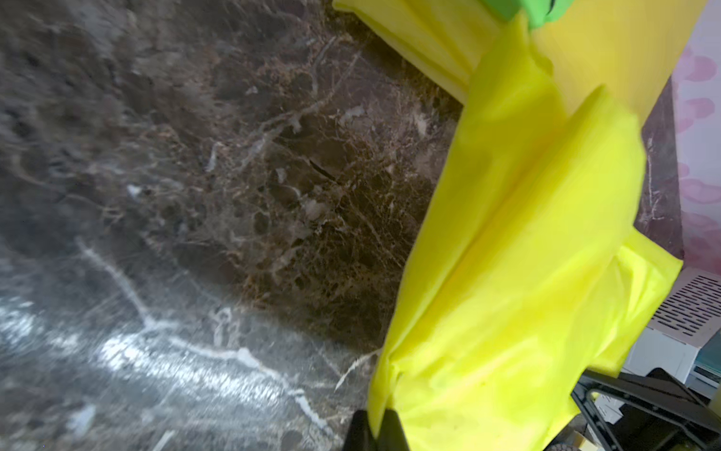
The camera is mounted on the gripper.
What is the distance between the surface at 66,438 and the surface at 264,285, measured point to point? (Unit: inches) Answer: ~4.1 inches
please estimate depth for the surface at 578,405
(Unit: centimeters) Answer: ~20.0 centimeters
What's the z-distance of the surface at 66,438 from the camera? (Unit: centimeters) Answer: ~14.4 centimeters
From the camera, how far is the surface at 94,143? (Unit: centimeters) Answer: ~12.6 centimeters
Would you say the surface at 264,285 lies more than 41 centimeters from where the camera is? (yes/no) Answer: no
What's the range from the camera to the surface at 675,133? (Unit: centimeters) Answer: ~39.2 centimeters
